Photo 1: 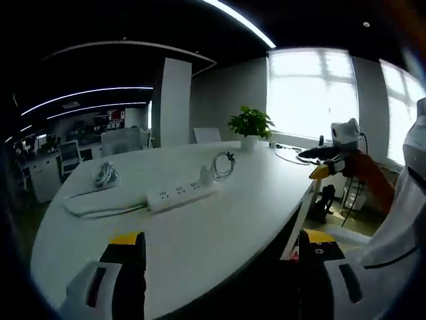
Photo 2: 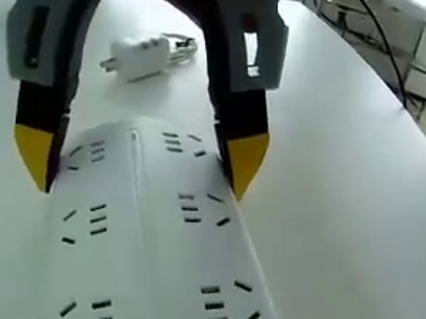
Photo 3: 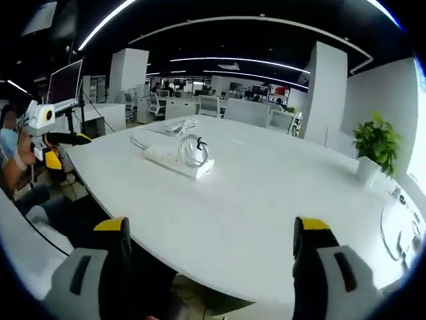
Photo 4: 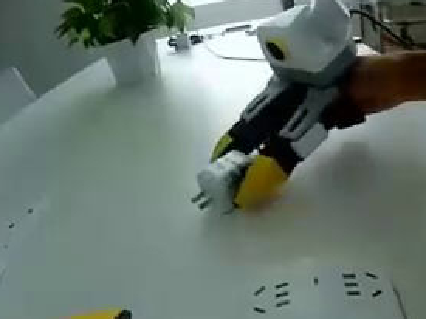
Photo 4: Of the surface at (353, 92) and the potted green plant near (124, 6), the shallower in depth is the surface at (353, 92).
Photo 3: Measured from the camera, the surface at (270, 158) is 0.54 meters away.
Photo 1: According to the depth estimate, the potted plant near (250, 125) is 1.01 meters from the camera.
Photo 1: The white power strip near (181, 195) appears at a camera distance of 0.33 meters.
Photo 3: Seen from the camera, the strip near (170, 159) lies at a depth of 0.39 meters.
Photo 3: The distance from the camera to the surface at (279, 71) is 4.13 meters.
